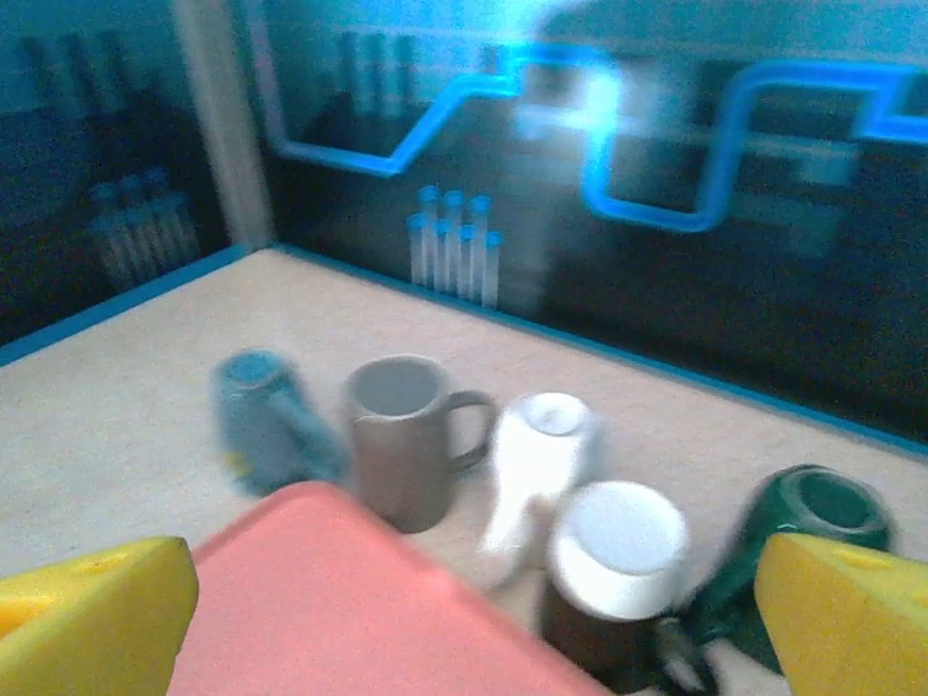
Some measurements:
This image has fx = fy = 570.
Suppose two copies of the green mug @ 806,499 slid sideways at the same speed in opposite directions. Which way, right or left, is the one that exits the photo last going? Left.
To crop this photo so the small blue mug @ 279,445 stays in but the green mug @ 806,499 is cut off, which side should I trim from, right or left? Right.
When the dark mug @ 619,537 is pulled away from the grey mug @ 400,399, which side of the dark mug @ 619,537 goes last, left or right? Left.
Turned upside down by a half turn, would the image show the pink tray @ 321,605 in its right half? Yes.
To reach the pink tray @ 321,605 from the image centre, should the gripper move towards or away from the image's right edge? Away from.
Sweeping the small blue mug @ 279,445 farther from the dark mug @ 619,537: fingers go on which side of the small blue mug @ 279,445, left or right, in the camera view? Right.
